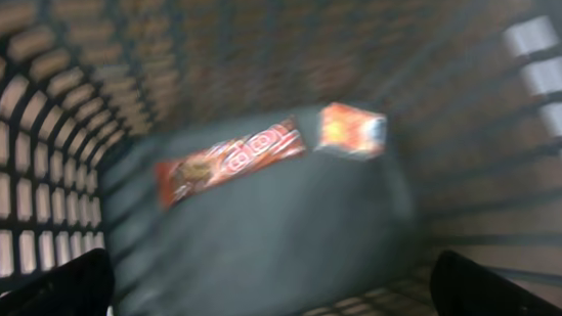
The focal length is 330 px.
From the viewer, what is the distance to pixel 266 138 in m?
0.404

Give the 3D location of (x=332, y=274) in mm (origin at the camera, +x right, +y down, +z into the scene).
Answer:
(58, 133, 383)

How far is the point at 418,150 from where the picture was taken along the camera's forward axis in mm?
403

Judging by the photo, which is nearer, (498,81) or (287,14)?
(287,14)

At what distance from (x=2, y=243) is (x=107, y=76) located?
13.5 centimetres

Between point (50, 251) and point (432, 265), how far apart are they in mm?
383

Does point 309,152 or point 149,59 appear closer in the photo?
point 149,59

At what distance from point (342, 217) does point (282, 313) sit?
0.420 feet

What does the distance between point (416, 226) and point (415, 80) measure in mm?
178

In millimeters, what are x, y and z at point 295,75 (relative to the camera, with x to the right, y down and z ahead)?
(14, -86, 342)

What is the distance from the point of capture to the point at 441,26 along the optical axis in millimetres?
314

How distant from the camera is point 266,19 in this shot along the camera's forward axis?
9.80 inches

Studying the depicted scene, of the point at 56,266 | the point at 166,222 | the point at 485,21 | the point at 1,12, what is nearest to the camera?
the point at 1,12

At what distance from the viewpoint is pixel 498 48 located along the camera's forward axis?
0.953 ft

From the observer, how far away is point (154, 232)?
14.11 inches

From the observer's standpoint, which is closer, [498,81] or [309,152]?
[498,81]

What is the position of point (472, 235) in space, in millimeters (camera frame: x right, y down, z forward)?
(198, 81, 351)

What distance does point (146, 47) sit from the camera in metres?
0.238

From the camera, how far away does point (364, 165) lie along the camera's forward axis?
0.427m

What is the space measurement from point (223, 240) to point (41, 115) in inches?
8.50

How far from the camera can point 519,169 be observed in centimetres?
29.4

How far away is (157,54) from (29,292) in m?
0.215

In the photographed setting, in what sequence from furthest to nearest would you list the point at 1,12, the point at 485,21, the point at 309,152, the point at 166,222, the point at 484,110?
the point at 309,152 → the point at 166,222 → the point at 484,110 → the point at 485,21 → the point at 1,12
